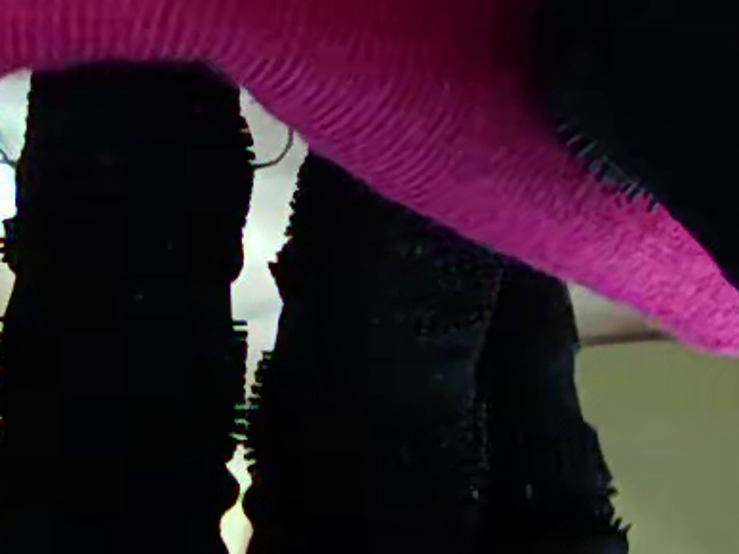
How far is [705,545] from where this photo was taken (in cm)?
19.7

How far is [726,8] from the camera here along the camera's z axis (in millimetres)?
66

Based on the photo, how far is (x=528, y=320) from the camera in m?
0.11

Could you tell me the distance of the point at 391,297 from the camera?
9.9 centimetres

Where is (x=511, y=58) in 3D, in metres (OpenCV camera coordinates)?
(0.011, -0.017, 0.080)

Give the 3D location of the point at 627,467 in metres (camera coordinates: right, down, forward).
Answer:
(0.050, 0.037, 0.214)

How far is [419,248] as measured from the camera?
9.9 cm

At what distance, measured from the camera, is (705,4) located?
66 mm

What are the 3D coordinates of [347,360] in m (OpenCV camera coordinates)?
(-0.002, 0.008, 0.099)

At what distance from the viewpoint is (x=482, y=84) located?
0.08m

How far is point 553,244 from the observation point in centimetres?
9.0

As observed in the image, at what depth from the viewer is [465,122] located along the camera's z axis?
0.266 ft
